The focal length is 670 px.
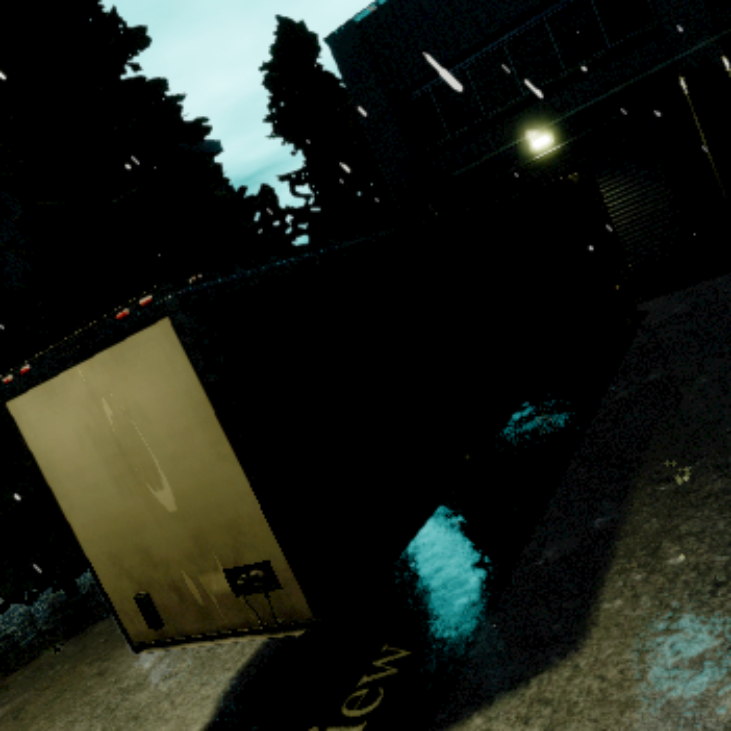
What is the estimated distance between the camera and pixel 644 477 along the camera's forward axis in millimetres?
7109

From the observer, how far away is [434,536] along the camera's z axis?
8207 mm

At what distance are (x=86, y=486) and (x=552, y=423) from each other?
725 cm

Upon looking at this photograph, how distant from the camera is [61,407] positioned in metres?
5.21

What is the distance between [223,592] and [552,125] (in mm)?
15505

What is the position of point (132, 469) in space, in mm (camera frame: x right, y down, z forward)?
(-1701, 773, 5025)

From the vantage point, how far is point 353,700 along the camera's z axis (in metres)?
5.59

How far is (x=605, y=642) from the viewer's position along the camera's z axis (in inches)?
189

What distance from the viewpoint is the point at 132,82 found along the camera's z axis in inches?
521

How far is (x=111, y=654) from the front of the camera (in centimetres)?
934

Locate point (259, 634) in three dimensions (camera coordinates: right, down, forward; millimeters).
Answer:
(-758, 1961, 4899)

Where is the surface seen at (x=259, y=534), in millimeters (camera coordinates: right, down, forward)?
(-708, 1153, 4583)

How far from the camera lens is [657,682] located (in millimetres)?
4192

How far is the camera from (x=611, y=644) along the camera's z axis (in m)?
4.75
